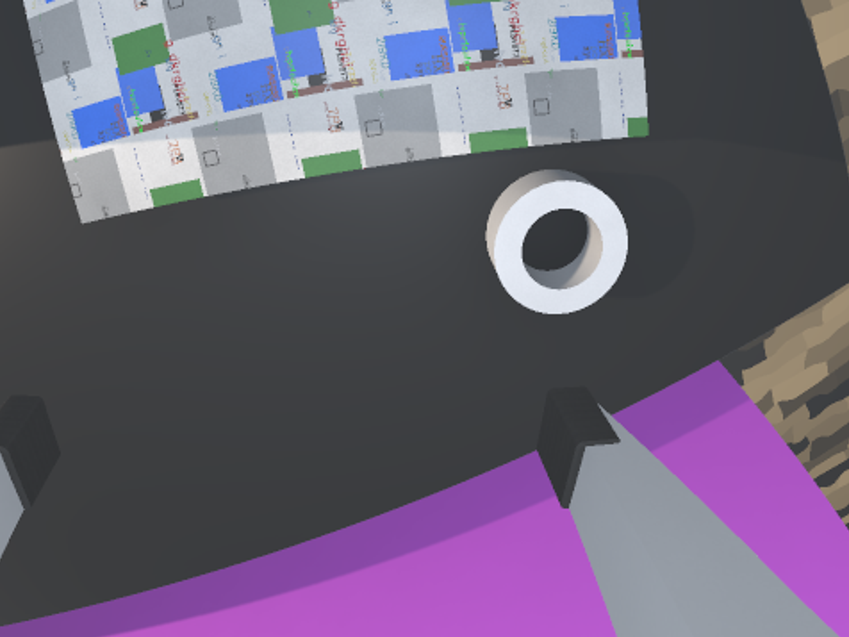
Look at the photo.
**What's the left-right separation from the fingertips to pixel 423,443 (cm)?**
For pixel 423,443: 5.0 cm to the right.

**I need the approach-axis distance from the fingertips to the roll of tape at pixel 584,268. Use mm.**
Roughly 116 mm.

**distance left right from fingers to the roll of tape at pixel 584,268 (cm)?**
10.6 cm to the right, roughly.

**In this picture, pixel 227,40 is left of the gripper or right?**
Looks like left.

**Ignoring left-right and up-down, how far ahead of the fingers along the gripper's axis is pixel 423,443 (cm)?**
Around 13.3 cm to go.

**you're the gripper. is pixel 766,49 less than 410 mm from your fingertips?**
yes

